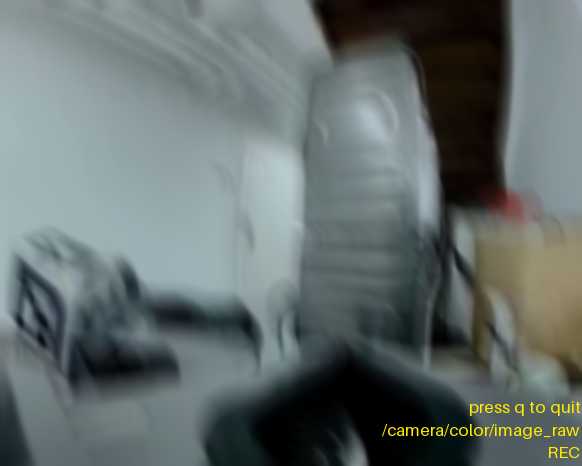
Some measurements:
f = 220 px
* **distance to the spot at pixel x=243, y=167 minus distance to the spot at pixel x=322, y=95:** 5.7 ft
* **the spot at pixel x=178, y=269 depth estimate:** 6.8 ft
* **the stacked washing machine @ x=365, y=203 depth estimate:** 2.6 ft
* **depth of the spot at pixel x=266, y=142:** 9.7 ft
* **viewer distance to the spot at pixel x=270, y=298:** 9.8 ft
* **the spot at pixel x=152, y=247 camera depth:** 6.2 ft
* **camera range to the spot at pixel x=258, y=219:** 9.4 ft
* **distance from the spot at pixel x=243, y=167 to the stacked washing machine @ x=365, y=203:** 7.1 ft
